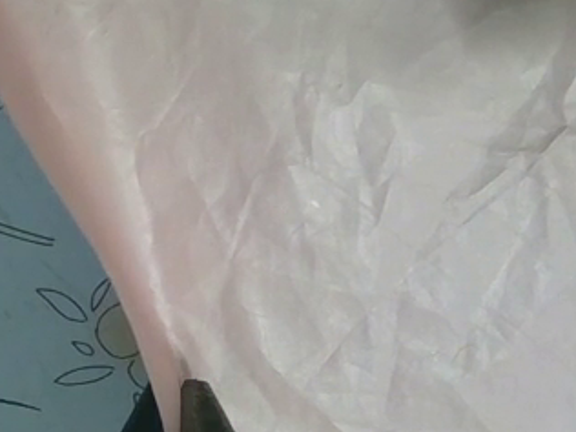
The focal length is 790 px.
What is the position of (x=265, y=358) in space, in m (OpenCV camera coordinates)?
(-0.005, 0.028, 0.154)

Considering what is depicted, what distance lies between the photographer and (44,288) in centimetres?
14.1

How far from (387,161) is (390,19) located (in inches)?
1.01

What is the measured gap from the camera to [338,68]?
14.8cm

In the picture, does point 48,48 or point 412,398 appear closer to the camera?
point 48,48

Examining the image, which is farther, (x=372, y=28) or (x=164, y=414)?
(x=372, y=28)

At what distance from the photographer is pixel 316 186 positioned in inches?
5.92

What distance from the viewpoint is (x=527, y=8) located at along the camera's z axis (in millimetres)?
153

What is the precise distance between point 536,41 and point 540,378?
6.8 centimetres

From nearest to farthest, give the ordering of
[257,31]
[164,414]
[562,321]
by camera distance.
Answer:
[164,414]
[257,31]
[562,321]

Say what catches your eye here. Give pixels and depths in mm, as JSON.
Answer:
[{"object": "paper", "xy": [516, 305], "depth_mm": 164}]

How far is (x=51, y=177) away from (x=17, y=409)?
4.5cm

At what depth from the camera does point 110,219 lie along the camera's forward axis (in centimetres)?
14.4

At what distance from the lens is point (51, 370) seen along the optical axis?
144 mm

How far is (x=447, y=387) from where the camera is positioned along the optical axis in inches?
6.45

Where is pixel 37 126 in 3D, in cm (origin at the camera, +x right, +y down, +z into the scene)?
(-4.5, -1.6, 13.8)

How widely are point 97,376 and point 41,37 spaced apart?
0.207 ft

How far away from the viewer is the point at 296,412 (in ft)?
0.52
